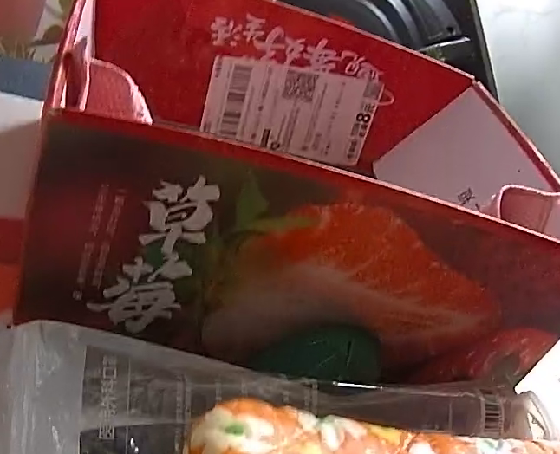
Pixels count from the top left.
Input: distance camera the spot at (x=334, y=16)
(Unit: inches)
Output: approx. 48.9 in
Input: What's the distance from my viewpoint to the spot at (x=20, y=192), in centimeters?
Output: approx. 38.0 cm
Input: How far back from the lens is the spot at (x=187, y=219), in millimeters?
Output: approx. 263 mm
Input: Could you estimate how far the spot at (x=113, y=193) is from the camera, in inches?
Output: approx. 9.8 in
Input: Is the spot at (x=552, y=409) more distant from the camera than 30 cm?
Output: yes
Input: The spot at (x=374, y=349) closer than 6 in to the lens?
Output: no
